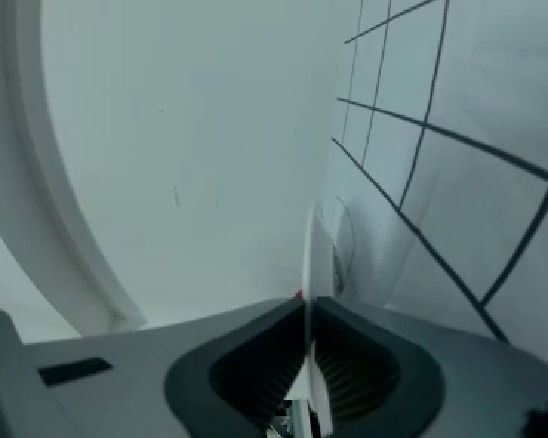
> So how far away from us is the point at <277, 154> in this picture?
The point at <277, 154> appears at a camera distance of 0.407 meters.
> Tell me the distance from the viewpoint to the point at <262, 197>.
From where the picture was taken, the point at <262, 197> is about 0.467 meters away.
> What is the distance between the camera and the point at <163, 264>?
The photo places the point at <163, 264> at a depth of 0.604 meters.
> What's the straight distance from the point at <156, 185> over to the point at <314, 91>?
The distance from the point at <156, 185> to the point at <314, 91> is 0.367 meters.
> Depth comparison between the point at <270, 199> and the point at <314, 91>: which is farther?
Looking at the point at <270, 199> and the point at <314, 91>, the one further back is the point at <270, 199>.
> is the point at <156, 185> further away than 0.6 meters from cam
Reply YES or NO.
NO.
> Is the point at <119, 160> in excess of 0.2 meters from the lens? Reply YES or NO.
YES.
